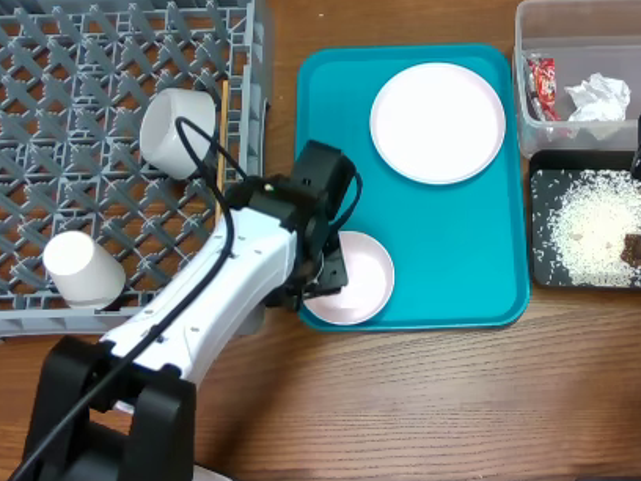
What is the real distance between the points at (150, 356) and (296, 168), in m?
0.274
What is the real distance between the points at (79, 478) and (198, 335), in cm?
11.1
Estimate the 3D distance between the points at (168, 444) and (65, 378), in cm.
7.5
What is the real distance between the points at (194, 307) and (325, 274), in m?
0.292
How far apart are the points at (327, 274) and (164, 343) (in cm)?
32.5
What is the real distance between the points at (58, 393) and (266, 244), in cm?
18.4
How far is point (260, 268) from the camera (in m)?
0.545
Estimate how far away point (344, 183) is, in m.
0.712
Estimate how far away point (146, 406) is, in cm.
42.4
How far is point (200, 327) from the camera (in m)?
0.480
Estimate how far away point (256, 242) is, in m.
0.558
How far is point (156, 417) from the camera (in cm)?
42.3
